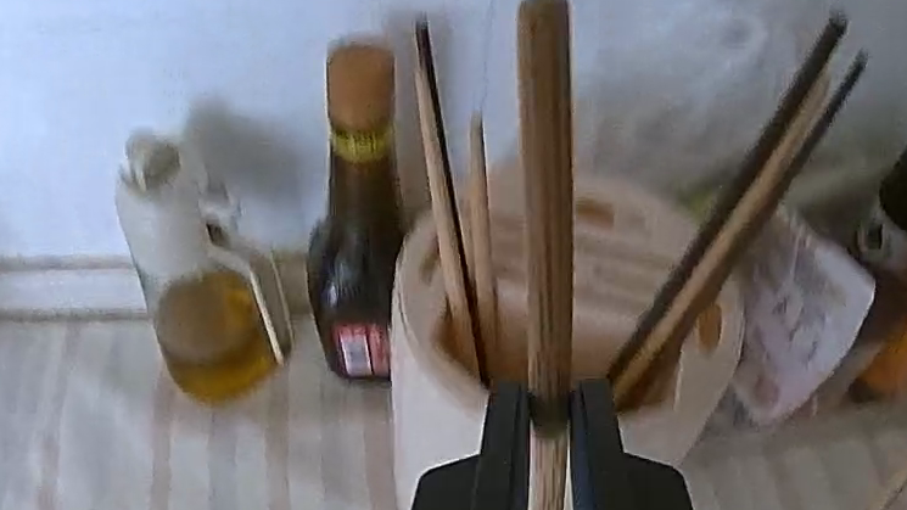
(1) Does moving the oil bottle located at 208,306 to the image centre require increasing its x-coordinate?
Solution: yes
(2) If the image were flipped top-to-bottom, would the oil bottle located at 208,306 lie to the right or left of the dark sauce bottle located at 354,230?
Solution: left
